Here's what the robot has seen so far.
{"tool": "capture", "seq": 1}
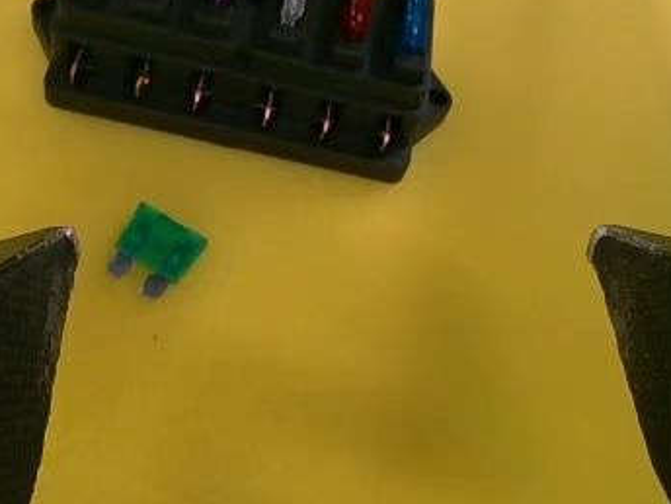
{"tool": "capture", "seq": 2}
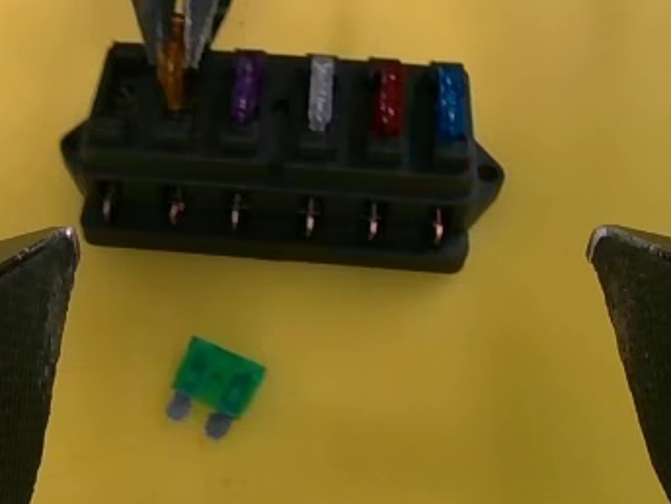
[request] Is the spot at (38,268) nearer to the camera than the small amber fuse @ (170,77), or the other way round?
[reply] the spot at (38,268)
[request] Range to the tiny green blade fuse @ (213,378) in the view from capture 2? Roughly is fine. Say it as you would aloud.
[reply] seventeen centimetres
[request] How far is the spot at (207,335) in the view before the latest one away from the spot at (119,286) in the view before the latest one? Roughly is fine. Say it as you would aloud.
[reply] two centimetres
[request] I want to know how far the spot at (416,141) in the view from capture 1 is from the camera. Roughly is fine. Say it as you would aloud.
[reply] twenty centimetres
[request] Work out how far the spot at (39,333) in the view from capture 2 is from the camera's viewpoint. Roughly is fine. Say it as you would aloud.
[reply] nine centimetres
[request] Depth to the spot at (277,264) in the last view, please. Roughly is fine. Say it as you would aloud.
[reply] nineteen centimetres
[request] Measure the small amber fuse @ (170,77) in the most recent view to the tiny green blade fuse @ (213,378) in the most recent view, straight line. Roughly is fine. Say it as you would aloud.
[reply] seven centimetres
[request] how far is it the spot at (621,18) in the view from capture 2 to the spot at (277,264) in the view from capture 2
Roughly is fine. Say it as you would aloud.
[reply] fourteen centimetres
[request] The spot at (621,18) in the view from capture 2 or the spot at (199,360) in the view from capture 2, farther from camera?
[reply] the spot at (621,18) in the view from capture 2
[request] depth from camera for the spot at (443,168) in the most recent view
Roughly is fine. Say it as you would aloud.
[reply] seventeen centimetres
